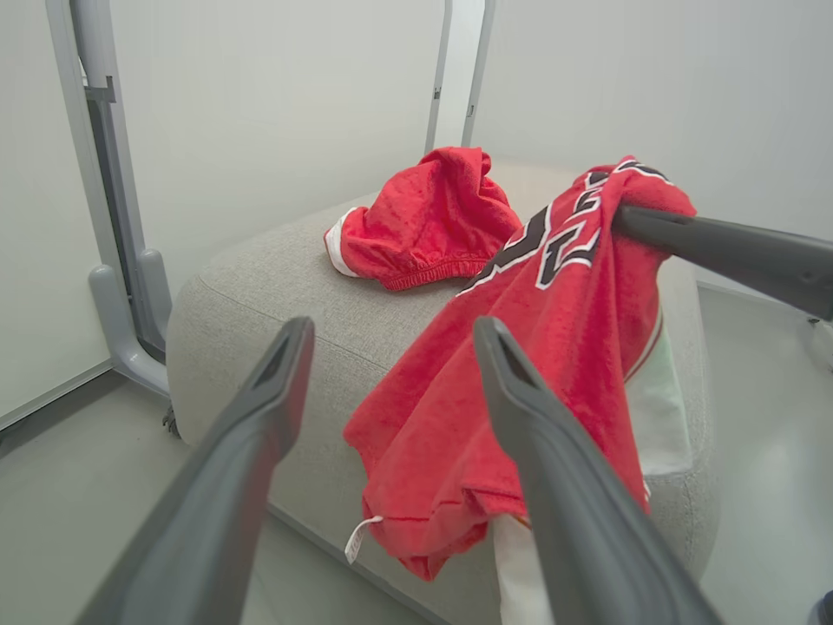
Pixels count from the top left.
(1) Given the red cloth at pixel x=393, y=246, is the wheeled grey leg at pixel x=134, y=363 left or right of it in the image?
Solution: Left
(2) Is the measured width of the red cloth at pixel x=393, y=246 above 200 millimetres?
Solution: Nope
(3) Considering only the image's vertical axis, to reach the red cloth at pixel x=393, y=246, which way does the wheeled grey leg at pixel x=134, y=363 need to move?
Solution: Up
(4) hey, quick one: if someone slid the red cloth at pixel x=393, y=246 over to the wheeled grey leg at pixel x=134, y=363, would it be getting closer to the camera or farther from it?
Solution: Farther
